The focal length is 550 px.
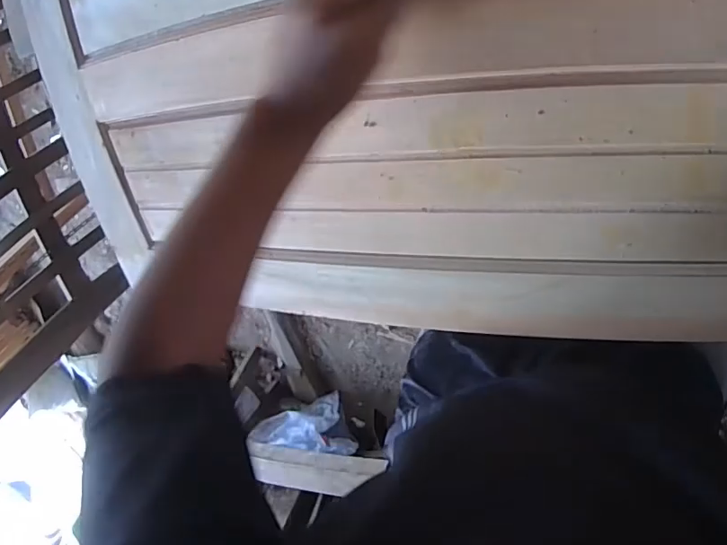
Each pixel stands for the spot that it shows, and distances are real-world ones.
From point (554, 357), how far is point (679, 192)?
197mm

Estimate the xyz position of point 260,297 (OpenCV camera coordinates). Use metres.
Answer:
(-0.123, 0.031, 0.645)

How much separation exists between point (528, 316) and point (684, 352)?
16.8 cm

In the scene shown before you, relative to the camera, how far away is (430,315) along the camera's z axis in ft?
1.79

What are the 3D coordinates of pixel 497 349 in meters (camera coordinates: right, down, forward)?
(0.129, 0.077, 0.528)

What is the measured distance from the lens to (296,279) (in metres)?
0.60

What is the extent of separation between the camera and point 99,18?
51.2cm

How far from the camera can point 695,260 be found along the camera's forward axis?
0.40m

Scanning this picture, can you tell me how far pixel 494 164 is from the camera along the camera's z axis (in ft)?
1.39

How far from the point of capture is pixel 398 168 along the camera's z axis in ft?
1.53

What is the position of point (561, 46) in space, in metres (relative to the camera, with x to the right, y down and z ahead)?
(0.131, -0.154, 0.336)

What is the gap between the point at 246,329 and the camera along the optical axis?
7.420 ft

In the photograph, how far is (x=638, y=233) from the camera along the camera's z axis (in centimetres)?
40.4

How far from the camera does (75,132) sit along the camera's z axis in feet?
2.17

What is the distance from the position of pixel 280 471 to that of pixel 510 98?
5.325 feet
